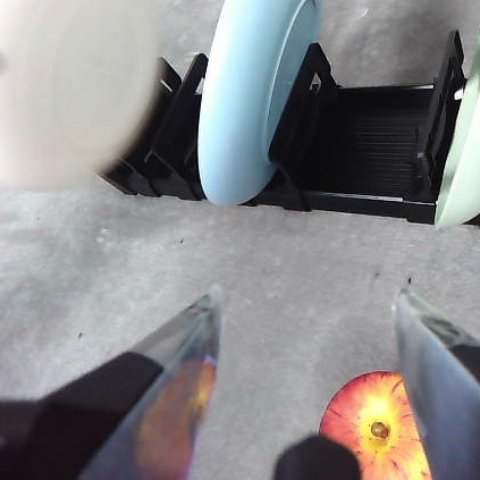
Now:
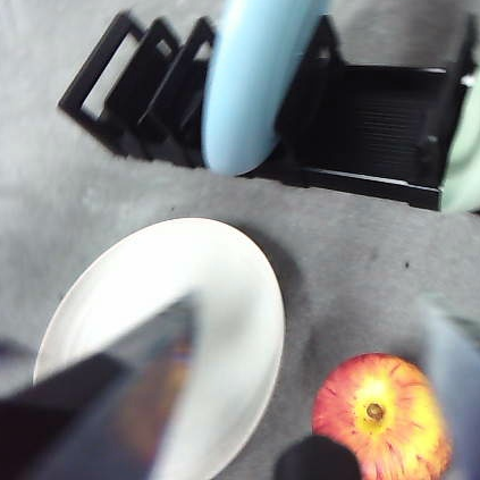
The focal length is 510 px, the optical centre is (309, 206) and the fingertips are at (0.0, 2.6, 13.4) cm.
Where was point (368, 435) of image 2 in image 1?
[373, 454]
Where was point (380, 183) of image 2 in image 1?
[378, 201]
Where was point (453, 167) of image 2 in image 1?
[445, 180]
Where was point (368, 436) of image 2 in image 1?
[373, 455]
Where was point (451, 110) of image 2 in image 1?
[440, 124]
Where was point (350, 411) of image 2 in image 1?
[354, 431]
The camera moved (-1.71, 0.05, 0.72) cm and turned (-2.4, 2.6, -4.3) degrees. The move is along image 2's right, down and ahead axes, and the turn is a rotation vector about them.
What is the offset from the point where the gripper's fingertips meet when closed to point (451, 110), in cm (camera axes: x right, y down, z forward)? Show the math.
Match in image 1: (440, 124)
Lens distortion: small
With the camera's turn undone = (440, 124) rotated by (2.4, -2.6, 4.3) degrees = (423, 112)
Shift in x = 423 − 451 = -28 px
Pixels from centre = 423 − 309 = 114 px
Depth = (focal length × move right − pixels from centre × move ahead) / shift = (510 × (-1.71) − 114 × 0.72) / (-28) = (-872.1 − 82.08) / (-28) = -954.18 / (-28) = 34.1 cm
Right of the camera = (x − centre x) × depth / focal length = (451 − 309) × 34.1 / 510 = 9.5 cm
Down from the camera = (y − centre y) × depth / focal length = (110 − 206) × 34.1 / 510 = -6.4 cm
Offset = (right, down, depth) − fingertips = (9.5, -6.4, 34.1) − (0.0, 2.6, 13.4) = (9.5, -9.0, 20.7) cm
Is that point where the fingertips would close? no
